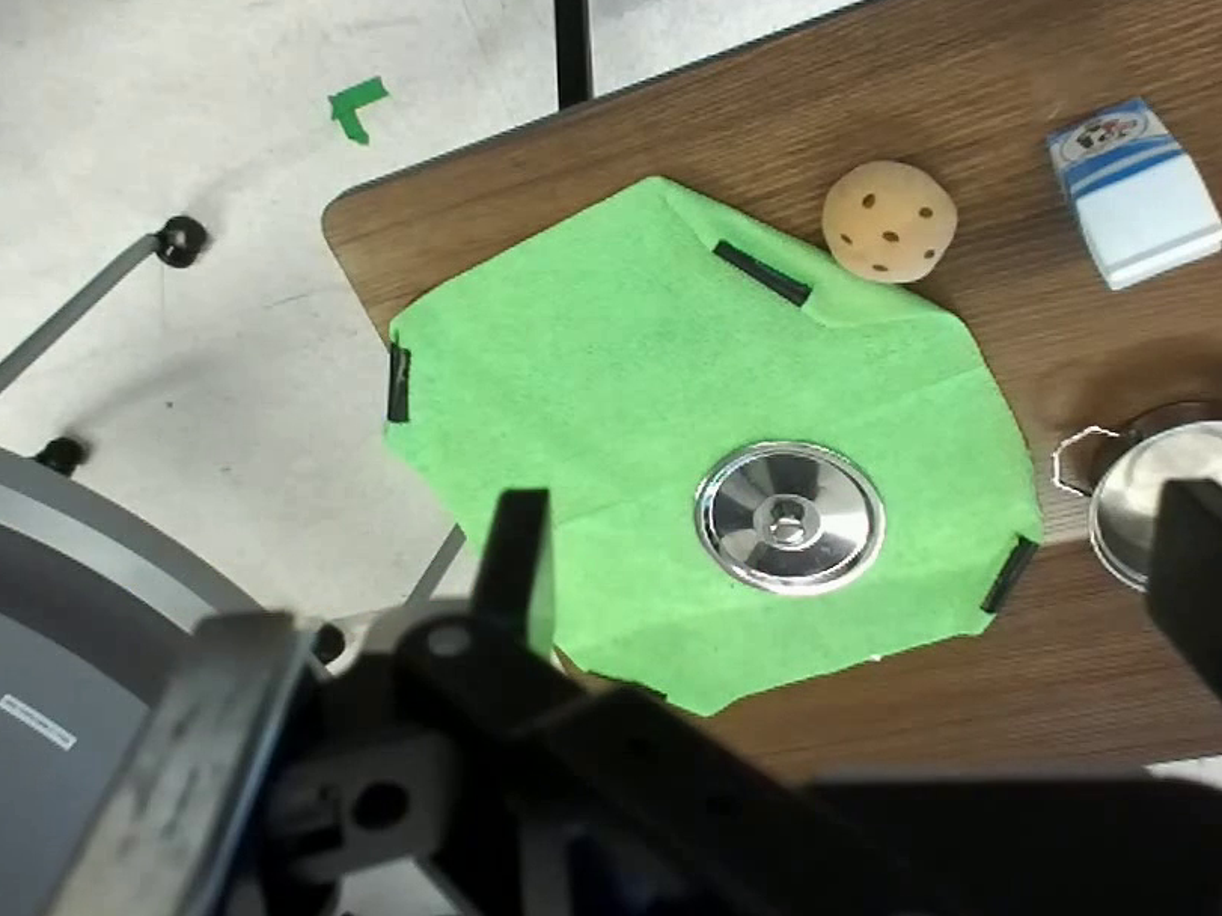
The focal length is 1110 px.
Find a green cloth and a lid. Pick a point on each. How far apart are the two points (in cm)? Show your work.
Green cloth: at (614, 362), depth: about 54.8 cm
Lid: at (787, 502), depth: about 56.9 cm
Difference across the image: about 11.3 cm
Depth difference = 56.9 - 54.8 = 2.1 cm
Distance = sqrt(difference across the image^2 + depth difference^2) = sqrt(11.3^2 + 2.1^2) = 11.5 cm
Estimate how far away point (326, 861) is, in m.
0.111
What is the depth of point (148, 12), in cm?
128.0
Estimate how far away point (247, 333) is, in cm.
150.0
